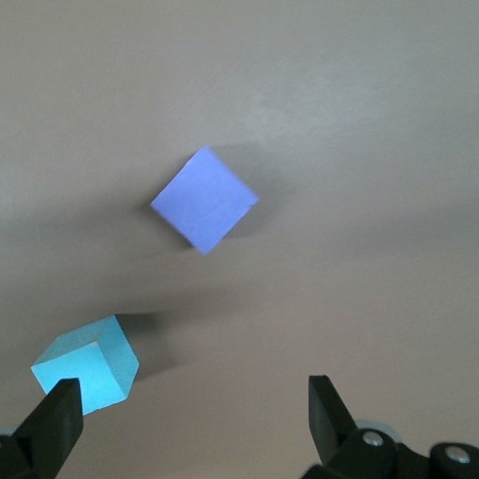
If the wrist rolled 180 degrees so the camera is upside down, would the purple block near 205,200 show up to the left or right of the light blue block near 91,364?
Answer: left
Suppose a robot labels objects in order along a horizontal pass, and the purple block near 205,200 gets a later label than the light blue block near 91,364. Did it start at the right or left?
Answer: left
